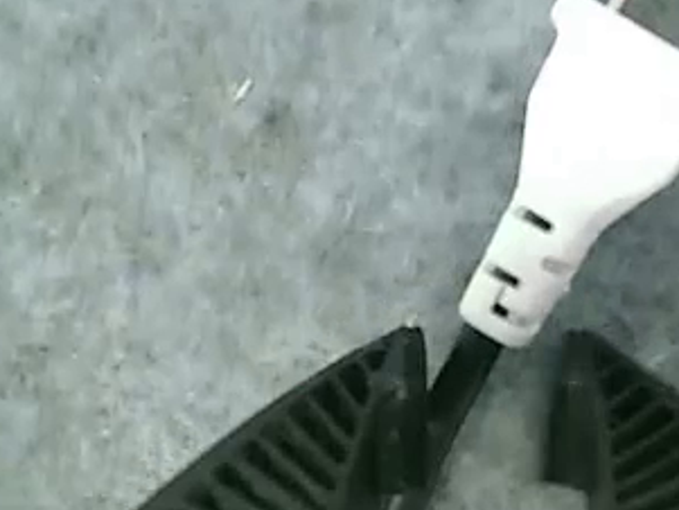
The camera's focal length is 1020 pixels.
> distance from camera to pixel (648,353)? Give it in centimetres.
12.2 centimetres
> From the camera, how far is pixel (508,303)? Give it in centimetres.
11.8 centimetres
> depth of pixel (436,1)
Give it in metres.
0.124 metres
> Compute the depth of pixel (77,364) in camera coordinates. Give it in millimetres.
148 millimetres
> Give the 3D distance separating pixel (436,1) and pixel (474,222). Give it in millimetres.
28 millimetres
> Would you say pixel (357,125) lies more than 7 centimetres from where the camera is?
yes
